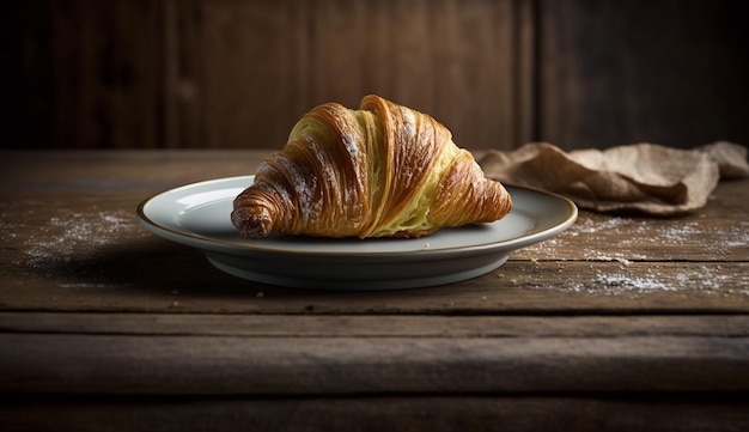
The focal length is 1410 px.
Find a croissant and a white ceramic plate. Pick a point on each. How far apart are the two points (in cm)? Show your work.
Croissant: at (367, 178), depth: about 77.1 cm
White ceramic plate: at (349, 255), depth: about 67.4 cm
Difference across the image: about 4.0 cm
Depth difference = 77.1 - 67.4 = 9.7 cm
Distance = sqrt(difference across the image^2 + depth difference^2) = sqrt(4.0^2 + 9.7^2) = 10.5 cm
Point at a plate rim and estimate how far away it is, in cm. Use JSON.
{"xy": [366, 254], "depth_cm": 67.2}
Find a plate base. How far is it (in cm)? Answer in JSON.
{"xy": [354, 283], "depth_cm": 71.3}
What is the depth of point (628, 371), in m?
0.647
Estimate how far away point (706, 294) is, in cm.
72.1
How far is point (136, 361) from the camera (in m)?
0.646
